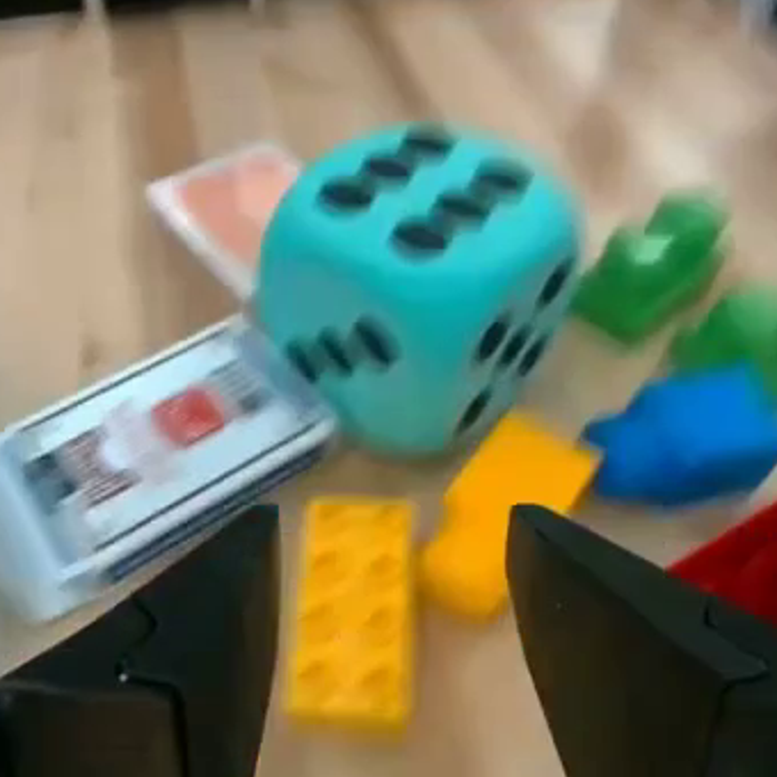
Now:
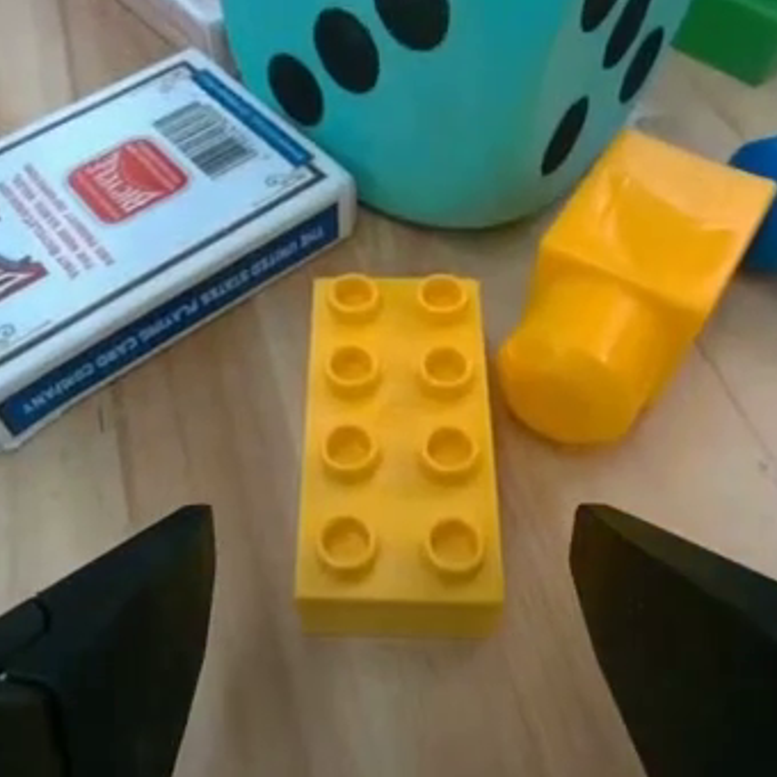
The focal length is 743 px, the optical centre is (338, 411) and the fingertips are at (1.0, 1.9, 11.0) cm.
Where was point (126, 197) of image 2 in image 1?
[190, 429]
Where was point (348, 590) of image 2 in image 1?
[317, 709]
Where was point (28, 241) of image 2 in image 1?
[126, 457]
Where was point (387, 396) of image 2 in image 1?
[347, 585]
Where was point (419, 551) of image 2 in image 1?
[361, 686]
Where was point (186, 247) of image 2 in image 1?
[229, 469]
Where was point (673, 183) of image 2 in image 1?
[531, 458]
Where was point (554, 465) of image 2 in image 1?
[448, 634]
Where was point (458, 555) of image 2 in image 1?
[383, 691]
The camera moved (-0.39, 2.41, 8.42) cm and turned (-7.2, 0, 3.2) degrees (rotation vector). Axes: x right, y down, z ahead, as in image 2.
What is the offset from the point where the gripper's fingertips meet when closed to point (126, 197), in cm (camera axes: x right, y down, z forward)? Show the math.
Same point in image 1: (190, 429)
Lens distortion: small
Without the rotation = (190, 429) rotated by (7.2, 0, -3.2) degrees = (188, 344)
Shift in y = 344 − 197 = 147 px
Pixels from centre = 344 − 411 = -67 px
Depth = (focal length × move down − pixels from centre × move ahead) / shift = (743 × 2.41 − (-67) × 8.42) / 147 = (1790.63 − (-564.14)) / 147 = 2354.77 / 147 = 16.0 cm
Right of the camera = (x − centre x) × depth / focal length = (126 − 338) × 16.0 / 743 = -4.6 cm
Down from the camera = (y − centre y) × depth / focal length = (197 − 411) × 16.0 / 743 = -4.6 cm
Offset = (right, down, depth) − fingertips = (-4.6, -4.6, 16.0) − (1.0, 1.9, 11.0) = (-5.6, -6.5, 5.0) cm
Between the fingers? no
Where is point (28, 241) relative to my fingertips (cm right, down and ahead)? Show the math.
Same point in image 1: (126, 457)
Lens distortion: small
Without the rotation = (126, 457) rotated by (7.2, 0, -3.2) degrees = (126, 375)
Shift in y = 375 − 241 = 134 px
Pixels from centre = 375 − 411 = -36 px
Depth = (focal length × move down − pixels from centre × move ahead) / shift = (743 × 2.41 − (-36) × 8.42) / 134 = (1790.63 − (-303.12)) / 134 = 2093.75 / 134 = 15.6 cm
Right of the camera = (x − centre x) × depth / focal length = (28 − 338) × 15.6 / 743 = -6.5 cm
Down from the camera = (y − centre y) × depth / focal length = (241 − 411) × 15.6 / 743 = -3.6 cm
Offset = (right, down, depth) − fingertips = (-6.5, -3.6, 15.6) − (1.0, 1.9, 11.0) = (-7.5, -5.5, 4.6) cm
Between the fingers? no
